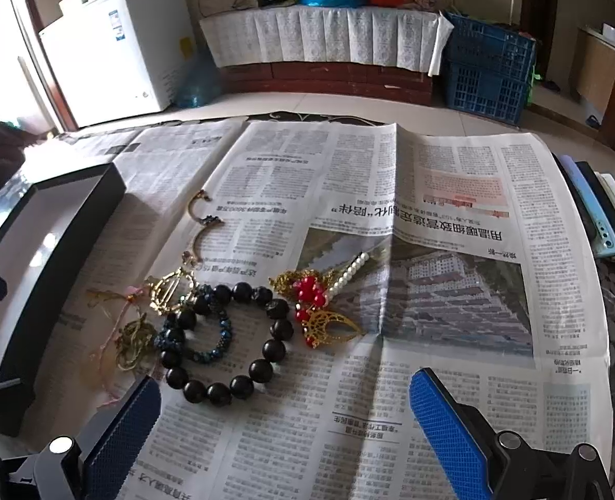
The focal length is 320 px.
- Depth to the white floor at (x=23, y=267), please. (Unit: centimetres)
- approximately 26.1 centimetres
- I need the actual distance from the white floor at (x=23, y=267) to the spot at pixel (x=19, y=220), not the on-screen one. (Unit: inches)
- approximately 3.5 inches
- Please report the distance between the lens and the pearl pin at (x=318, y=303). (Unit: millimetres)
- approximately 203 millimetres
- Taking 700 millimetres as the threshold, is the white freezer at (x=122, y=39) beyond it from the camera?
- yep
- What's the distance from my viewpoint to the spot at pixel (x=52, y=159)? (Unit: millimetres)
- approximately 455 millimetres
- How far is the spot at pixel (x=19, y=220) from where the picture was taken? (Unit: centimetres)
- approximately 29.6 centimetres
